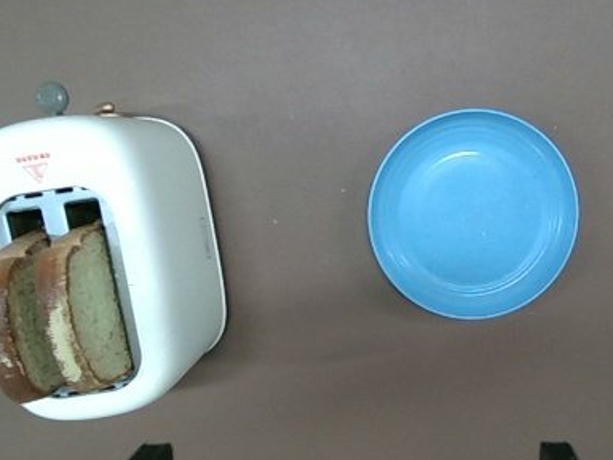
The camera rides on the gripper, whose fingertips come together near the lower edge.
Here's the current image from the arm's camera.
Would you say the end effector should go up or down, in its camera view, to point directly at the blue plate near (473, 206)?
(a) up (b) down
a
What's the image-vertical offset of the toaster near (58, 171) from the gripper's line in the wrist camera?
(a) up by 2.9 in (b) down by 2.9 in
a
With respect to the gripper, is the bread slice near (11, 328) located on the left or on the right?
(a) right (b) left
b
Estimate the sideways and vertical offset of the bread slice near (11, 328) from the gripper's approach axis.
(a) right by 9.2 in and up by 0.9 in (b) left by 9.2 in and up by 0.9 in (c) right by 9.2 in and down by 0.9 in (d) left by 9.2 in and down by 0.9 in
d
